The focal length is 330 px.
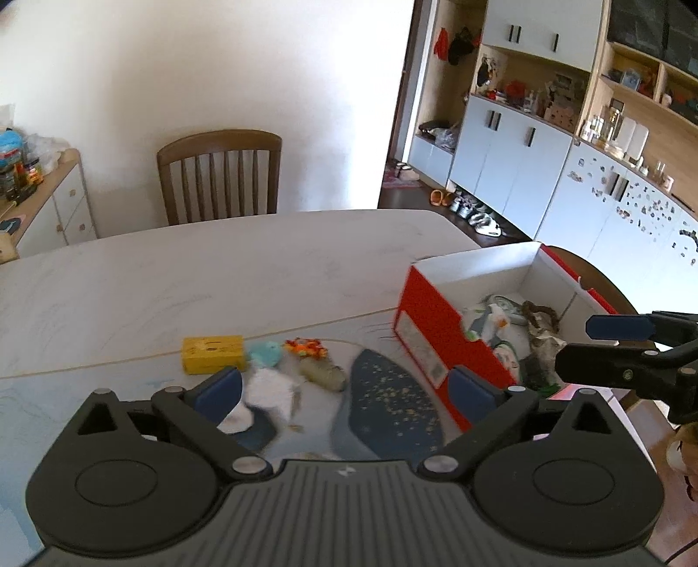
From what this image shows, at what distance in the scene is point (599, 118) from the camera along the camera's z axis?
1.394 meters

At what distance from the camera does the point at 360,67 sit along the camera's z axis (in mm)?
1075

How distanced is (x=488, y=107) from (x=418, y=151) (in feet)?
3.137

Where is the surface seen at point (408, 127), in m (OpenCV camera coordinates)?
(0.603, -1.582, 2.865)

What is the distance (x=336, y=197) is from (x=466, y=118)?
1.621 m

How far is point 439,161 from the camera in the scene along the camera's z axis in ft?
8.842

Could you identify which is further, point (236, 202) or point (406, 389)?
point (236, 202)

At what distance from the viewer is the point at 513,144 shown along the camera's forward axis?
1.939 m

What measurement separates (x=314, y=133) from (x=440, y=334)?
1.117 metres

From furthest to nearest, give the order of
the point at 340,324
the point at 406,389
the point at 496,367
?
the point at 340,324, the point at 406,389, the point at 496,367

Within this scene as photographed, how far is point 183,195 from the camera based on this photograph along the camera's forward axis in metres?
1.045

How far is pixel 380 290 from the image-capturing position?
49.8 cm

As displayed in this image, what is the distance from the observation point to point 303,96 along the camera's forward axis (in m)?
1.076

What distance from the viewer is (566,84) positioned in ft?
5.338

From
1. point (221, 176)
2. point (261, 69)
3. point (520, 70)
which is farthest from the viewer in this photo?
point (520, 70)

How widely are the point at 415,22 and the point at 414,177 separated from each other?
1591mm

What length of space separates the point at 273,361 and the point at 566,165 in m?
2.104

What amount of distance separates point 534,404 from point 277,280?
433 mm

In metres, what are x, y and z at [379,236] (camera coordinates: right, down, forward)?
(0.062, -0.102, 0.613)

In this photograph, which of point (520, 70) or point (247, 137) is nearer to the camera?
point (247, 137)

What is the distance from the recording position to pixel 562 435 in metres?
0.060

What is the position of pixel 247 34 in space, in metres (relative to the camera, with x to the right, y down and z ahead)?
(-0.341, -0.878, 0.827)

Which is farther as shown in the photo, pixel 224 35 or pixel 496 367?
pixel 224 35
